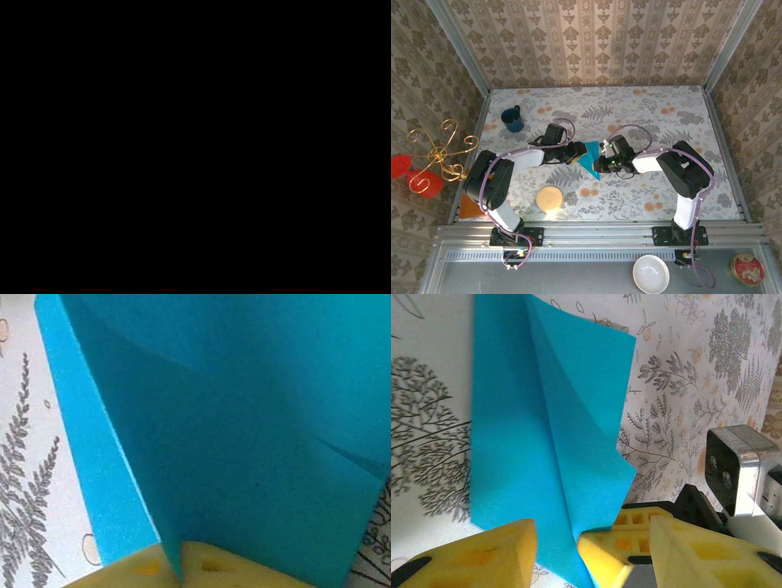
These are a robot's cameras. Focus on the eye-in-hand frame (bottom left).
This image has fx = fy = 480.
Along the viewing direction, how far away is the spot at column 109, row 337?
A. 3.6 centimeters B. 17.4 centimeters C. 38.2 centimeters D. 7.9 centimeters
D. 7.9 centimeters
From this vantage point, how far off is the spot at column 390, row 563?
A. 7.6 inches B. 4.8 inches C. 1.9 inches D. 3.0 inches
D. 3.0 inches
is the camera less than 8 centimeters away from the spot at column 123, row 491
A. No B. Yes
A. No
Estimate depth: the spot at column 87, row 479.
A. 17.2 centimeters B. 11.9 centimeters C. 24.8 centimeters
B. 11.9 centimeters
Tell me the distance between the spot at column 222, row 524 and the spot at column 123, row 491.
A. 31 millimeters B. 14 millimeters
A. 31 millimeters
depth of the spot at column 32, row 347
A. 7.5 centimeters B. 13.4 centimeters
B. 13.4 centimeters
